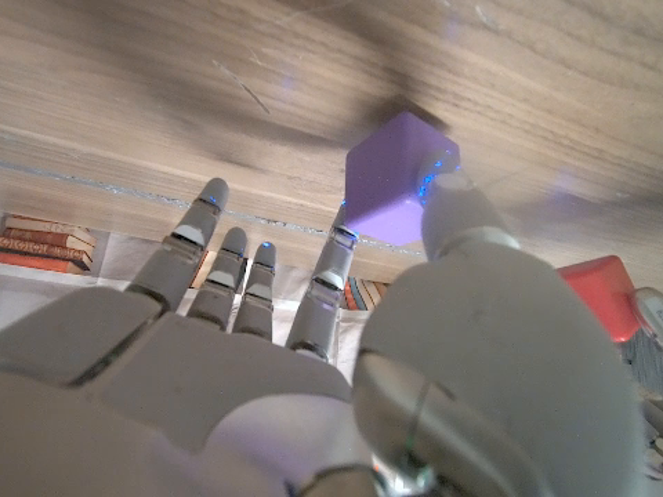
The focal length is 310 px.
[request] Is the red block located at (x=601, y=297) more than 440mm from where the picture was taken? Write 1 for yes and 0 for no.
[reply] 0
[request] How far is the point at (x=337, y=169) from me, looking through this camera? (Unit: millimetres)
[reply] ~212mm
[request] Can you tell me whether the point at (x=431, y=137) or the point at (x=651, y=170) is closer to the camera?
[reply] the point at (x=431, y=137)
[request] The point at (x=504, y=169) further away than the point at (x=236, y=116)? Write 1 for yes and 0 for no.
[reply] 1
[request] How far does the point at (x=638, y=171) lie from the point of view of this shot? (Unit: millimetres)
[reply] ~191mm
